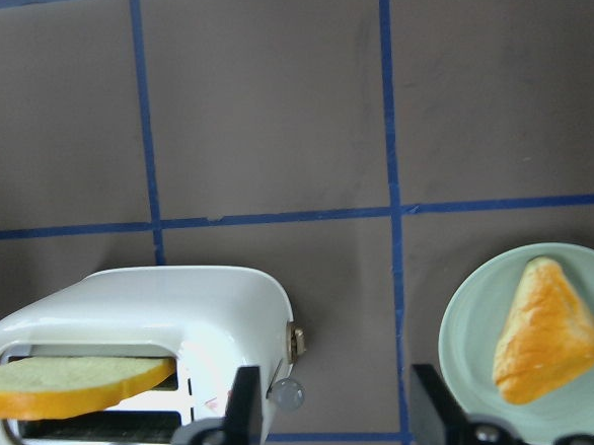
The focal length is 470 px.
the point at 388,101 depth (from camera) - 0.448 metres.
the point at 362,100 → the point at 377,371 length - 0.274 metres.
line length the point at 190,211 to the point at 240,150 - 0.083 metres.
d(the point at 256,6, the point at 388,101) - 0.157 metres.
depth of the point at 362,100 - 0.450 metres.
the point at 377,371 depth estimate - 0.485 metres.
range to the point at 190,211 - 0.485 metres.
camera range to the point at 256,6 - 0.449 metres.
